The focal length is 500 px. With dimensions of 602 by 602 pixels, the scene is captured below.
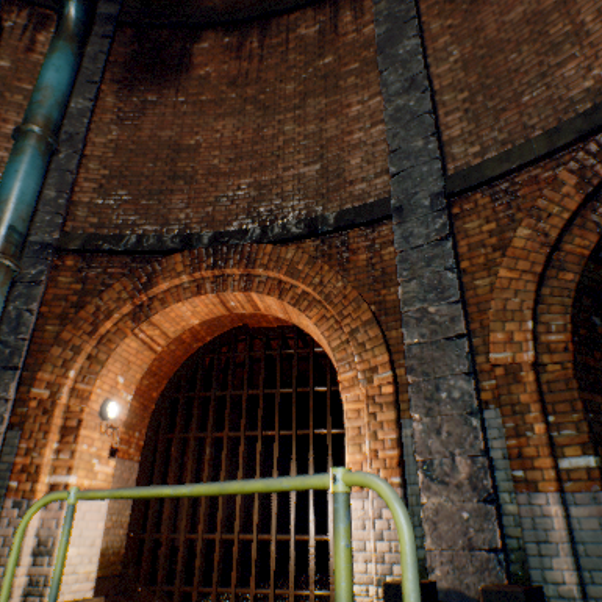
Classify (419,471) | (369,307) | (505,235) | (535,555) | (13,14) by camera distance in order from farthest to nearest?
(13,14) → (369,307) → (505,235) → (419,471) → (535,555)

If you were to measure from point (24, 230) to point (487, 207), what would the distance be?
600 centimetres

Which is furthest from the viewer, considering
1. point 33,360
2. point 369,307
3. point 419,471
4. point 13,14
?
point 13,14

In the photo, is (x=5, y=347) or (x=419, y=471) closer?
(x=419, y=471)

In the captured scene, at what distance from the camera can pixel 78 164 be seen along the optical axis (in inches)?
303

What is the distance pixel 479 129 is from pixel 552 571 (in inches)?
185

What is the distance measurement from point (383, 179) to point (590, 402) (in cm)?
363

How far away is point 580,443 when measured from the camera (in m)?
4.37

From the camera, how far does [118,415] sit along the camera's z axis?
6.97 m

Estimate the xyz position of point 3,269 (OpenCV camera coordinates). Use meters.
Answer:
(-3.81, -0.42, 6.38)

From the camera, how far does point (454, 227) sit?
582cm

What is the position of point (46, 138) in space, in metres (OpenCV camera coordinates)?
(-3.79, -2.44, 7.29)

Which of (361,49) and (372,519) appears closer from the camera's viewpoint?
(372,519)

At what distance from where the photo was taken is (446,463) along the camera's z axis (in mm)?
4777

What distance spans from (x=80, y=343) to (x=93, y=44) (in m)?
5.63

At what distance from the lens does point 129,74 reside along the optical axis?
8.78 meters

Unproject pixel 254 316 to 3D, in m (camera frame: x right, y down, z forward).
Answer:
(-0.84, 0.25, 8.99)

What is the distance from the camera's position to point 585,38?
17.6 feet

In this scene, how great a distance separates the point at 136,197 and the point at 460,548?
20.7ft

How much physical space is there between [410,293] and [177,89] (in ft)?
19.2

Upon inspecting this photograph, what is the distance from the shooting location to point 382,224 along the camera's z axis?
6403mm

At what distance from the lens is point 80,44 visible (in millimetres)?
8265

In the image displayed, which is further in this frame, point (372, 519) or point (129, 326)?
point (129, 326)
